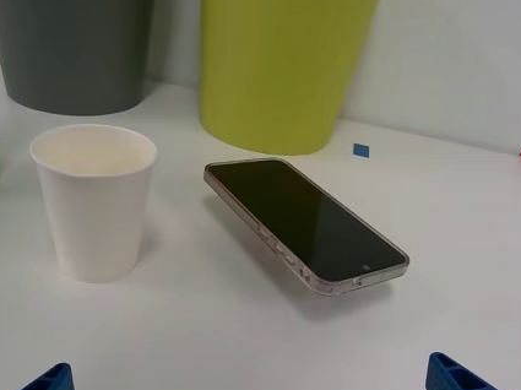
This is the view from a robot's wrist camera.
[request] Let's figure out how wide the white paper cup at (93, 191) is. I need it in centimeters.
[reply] 6 cm
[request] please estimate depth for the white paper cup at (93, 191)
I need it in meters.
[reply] 0.26 m
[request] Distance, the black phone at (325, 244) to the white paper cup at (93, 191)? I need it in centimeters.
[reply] 15 cm
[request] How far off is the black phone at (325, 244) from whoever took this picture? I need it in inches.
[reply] 13 in
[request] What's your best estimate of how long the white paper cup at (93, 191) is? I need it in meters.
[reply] 0.10 m
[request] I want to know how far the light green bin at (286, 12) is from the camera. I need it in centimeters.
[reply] 44 cm
